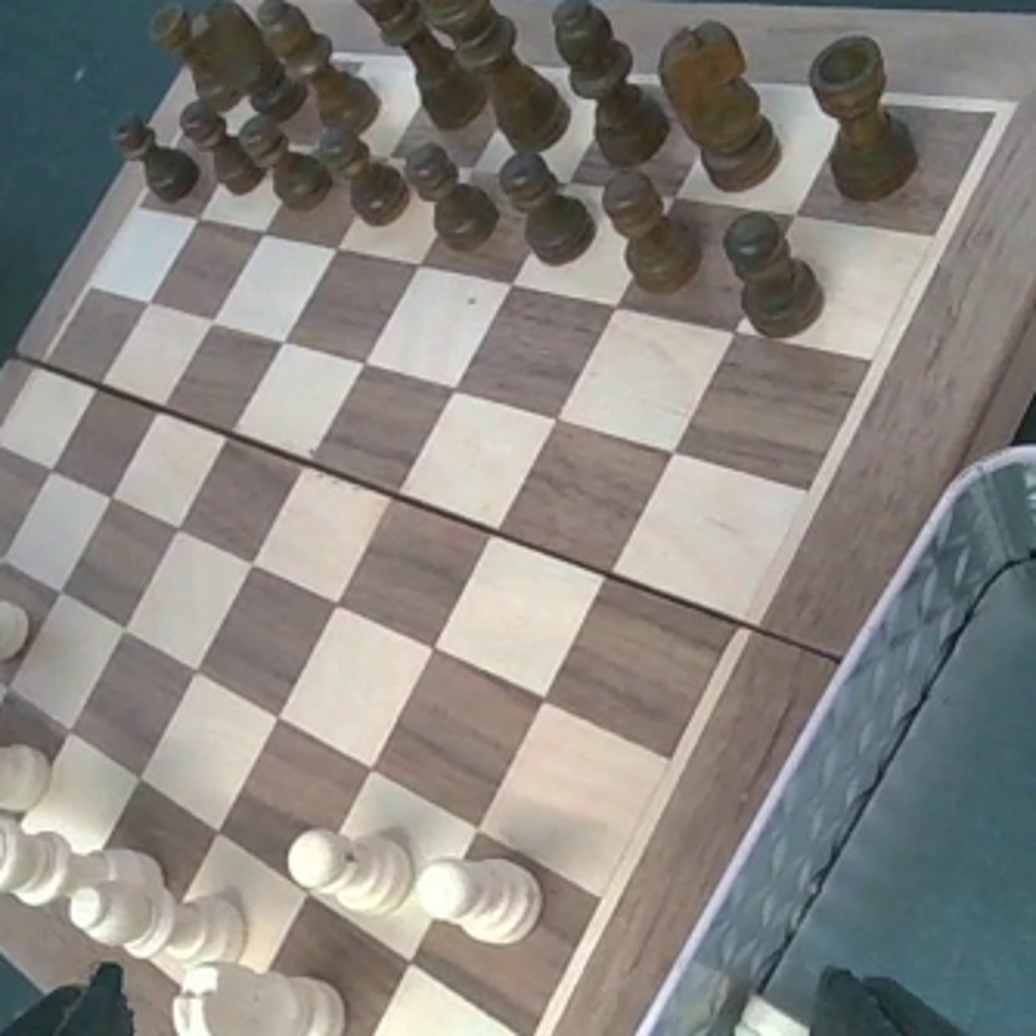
[request] The opposing chessmen located at 702,69 width in cm?
[reply] The opposing chessmen located at 702,69 measures 1.6 centimetres across.
[request] Estimate the distance between the camera and the board located at 494,550. Use cm.
[reply] The picture puts the board located at 494,550 at a depth of 26.7 centimetres.
[request] Need depth of the opposing chessmen located at 702,69 from the camera. Use cm.
[reply] The range from the camera to the opposing chessmen located at 702,69 is 24.4 centimetres.
[request] How far is the opposing chessmen located at 702,69 from the board located at 494,550 in cm?
[reply] The actual distance between the opposing chessmen located at 702,69 and the board located at 494,550 is close to 10.7 centimetres.
